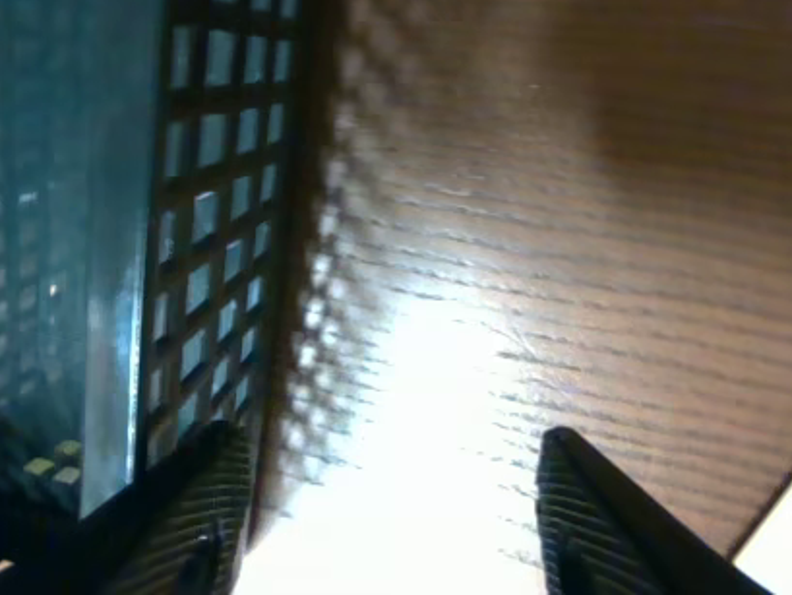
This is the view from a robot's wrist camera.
In the end effector's own frame, reaching the thin white handle at pixel (789, 557) takes a move of 3.7 inches to the right, 2.3 inches down and 1.3 inches forward.
